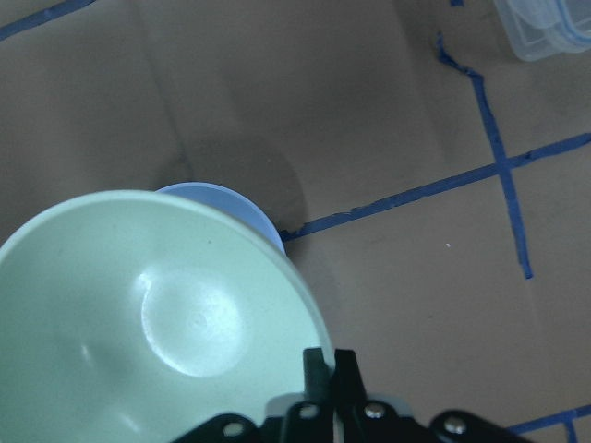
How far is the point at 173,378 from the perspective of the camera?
0.644ft

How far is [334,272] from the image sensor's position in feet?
1.244

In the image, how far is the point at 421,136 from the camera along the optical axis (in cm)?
35.9

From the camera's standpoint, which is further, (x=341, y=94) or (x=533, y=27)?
(x=341, y=94)

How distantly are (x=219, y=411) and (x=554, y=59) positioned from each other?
0.360 metres

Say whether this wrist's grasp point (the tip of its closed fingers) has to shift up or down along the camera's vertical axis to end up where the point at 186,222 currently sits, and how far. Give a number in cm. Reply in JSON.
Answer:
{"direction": "up", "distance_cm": 5.8}

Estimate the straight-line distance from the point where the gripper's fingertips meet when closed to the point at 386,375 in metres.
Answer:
0.256

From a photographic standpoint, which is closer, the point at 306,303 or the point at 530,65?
the point at 306,303

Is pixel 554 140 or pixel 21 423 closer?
pixel 21 423

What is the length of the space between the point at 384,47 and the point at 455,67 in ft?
0.199

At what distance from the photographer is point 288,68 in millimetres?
355

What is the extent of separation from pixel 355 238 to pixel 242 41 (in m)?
0.192

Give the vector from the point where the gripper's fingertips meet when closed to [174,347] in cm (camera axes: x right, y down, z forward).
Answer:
(-6.9, -0.1, 3.6)

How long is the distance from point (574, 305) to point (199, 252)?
0.352m

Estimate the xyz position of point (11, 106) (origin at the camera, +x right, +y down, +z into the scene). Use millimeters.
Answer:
(-252, -98, 369)

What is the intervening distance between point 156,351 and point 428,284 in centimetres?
25.5

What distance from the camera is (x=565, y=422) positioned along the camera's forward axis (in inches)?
15.40

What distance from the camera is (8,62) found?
363 mm

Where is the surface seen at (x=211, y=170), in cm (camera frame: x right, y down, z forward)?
(-7.8, -4.2, 37.0)

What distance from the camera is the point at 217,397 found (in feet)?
0.639

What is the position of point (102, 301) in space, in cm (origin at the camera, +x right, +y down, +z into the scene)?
(-8.5, 3.6, 18.4)

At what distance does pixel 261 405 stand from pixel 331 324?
20.6 cm

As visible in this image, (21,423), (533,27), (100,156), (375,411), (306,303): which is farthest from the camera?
(100,156)

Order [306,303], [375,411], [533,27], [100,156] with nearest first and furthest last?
[375,411] < [306,303] < [533,27] < [100,156]

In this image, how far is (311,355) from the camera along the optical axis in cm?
15.0

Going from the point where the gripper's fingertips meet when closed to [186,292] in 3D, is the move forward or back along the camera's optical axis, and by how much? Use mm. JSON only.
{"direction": "forward", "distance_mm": 29}

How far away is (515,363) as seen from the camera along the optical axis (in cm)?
38.5
